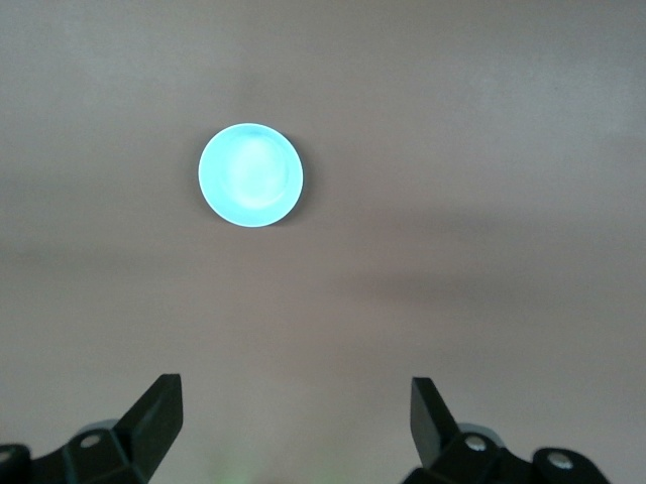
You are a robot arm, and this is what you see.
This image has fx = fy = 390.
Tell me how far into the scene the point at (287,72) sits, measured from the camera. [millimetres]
Roughly 464 mm.
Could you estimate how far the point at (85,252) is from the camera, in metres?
Roughly 0.514 m.
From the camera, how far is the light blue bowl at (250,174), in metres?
Roughly 0.491 m.
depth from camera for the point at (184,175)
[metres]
Roughly 0.493 m.
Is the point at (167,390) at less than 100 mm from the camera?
No.
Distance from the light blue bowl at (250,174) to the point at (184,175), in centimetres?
Roughly 8.5 cm.
